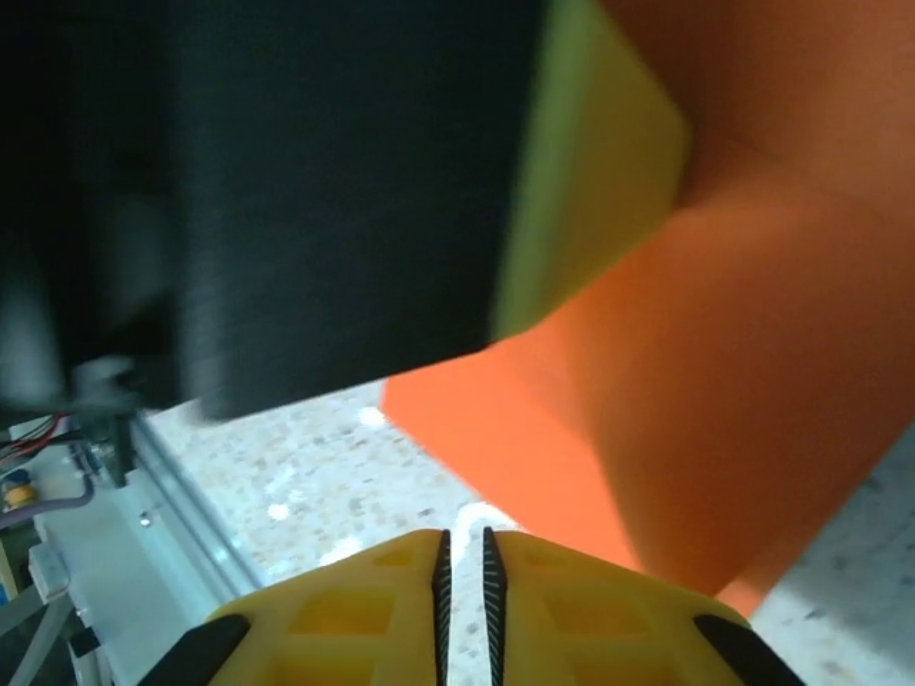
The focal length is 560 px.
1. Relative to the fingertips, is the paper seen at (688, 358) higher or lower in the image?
Higher
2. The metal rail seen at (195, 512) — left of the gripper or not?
Yes
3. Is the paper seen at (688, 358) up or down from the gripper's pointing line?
Up
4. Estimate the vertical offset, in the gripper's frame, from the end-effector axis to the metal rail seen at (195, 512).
Down 13.2 cm
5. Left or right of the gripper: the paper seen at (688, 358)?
Right
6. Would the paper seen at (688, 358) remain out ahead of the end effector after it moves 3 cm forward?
No
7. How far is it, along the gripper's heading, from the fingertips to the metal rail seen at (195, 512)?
About 15.3 cm
